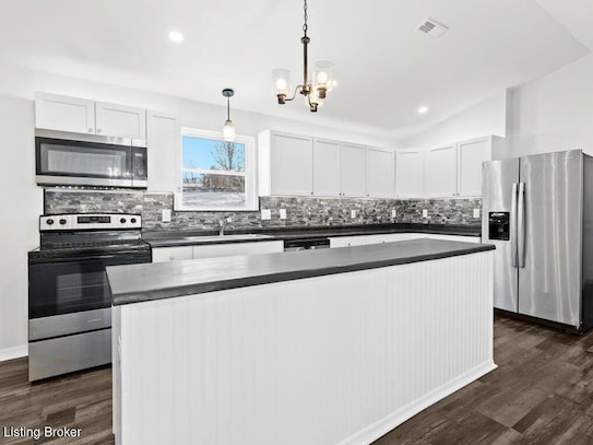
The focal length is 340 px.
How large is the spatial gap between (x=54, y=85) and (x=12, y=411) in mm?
2622

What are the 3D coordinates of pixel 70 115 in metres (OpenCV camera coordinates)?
(-1.93, -0.92, 2.96)

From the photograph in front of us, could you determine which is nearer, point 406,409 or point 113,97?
point 406,409

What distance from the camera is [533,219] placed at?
11.8 feet

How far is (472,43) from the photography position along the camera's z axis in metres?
3.30

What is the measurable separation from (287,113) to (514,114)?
10.1 feet

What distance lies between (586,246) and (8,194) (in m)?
5.46

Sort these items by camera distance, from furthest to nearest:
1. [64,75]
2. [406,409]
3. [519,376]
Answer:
[64,75], [519,376], [406,409]

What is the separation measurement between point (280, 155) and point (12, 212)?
2.65 m

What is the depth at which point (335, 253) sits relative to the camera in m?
2.02

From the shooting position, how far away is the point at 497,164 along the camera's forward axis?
391 centimetres

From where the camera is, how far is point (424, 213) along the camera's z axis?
18.4 feet

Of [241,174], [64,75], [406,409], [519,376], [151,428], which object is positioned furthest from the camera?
[241,174]

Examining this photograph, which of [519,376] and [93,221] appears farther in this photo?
[93,221]

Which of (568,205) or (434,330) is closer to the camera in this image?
(434,330)

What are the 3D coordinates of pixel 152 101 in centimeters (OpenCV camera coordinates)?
(-151, -128, 361)

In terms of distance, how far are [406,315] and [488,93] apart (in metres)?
3.92

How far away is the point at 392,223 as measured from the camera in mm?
5777

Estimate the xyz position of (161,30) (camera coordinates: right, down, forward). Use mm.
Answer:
(-1061, -1514, 2686)

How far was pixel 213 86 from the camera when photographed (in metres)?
3.60

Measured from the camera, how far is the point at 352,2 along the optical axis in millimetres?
2663

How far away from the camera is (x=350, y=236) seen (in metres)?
4.34

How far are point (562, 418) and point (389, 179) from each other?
375 cm
